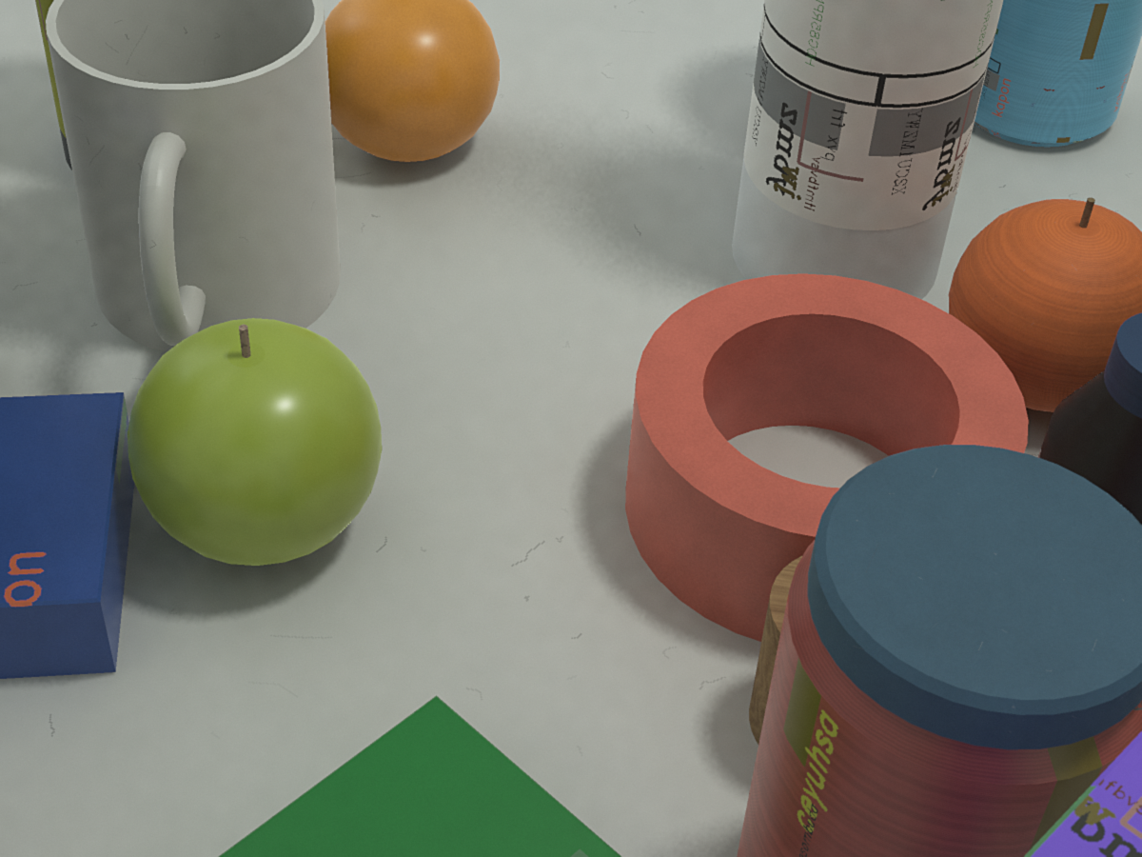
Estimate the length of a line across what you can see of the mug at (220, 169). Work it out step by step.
Physical size: about 8.3 cm
Edge pixels: (74, 178), (334, 162)
Size in pixels = sqrt((334 - 74)^2 + (178 - 162)^2) = 260 px
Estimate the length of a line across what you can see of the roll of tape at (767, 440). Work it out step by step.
Physical size: about 12.1 cm
Edge pixels: (633, 537), (946, 312)
Size in pixels = sqrt((946 - 633)^2 + (537 - 312)^2) = 385 px
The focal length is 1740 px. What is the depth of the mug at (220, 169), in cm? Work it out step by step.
Distance = focal length * physical size / size in pixels = 1740 * 8.3 / 260 = 55.5 cm
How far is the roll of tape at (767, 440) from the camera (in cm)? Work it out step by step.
Distance = focal length * physical size / size in pixels = 1740 * 12.1 / 385 = 54.7 cm
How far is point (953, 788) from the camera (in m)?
0.341
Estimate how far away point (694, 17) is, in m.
0.761
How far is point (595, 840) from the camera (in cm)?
42.5
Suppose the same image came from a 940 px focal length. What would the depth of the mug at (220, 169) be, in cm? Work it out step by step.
Distance = focal length * physical size / size in pixels = 940 * 8.3 / 260 = 30.0 cm
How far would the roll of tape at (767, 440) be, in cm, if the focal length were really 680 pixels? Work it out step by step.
Distance = focal length * physical size / size in pixels = 680 * 12.1 / 385 = 21.4 cm
